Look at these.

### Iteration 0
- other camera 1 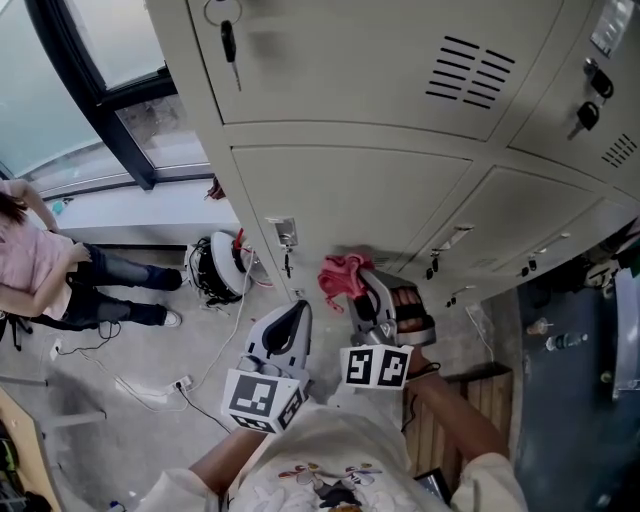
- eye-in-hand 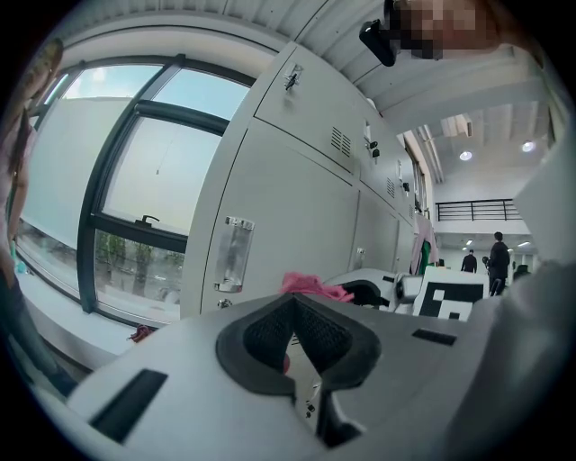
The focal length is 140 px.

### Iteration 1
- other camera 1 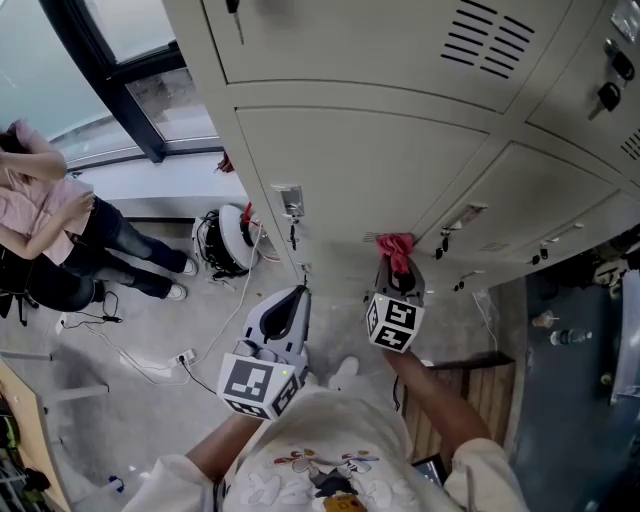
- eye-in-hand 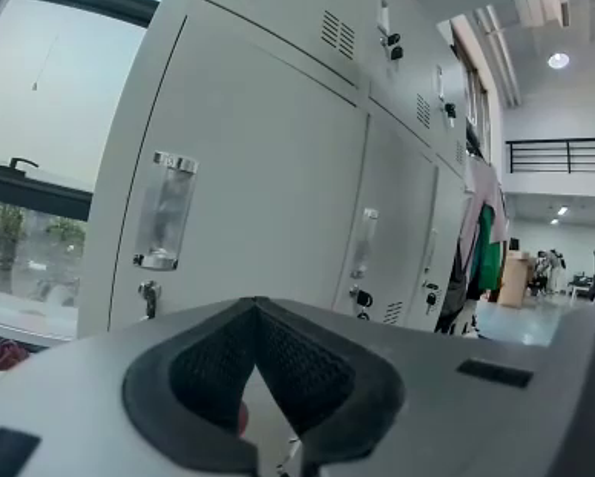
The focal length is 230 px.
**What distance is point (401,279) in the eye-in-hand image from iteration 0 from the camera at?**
Looks like 10.6 cm.

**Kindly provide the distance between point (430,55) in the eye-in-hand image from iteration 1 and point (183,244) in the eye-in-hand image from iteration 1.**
Just about 72.9 cm.

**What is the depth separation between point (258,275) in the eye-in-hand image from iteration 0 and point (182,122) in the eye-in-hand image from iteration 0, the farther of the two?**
Around 43.9 cm deeper.

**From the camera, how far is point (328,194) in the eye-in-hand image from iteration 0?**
The camera is 27.2 cm from point (328,194) in the eye-in-hand image from iteration 0.

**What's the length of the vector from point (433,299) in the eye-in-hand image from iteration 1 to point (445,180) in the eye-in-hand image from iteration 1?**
It's about 30.6 cm.

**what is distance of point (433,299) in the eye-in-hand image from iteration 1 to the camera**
54.7 cm from the camera.

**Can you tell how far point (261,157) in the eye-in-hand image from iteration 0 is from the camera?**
The camera is 20.3 cm from point (261,157) in the eye-in-hand image from iteration 0.

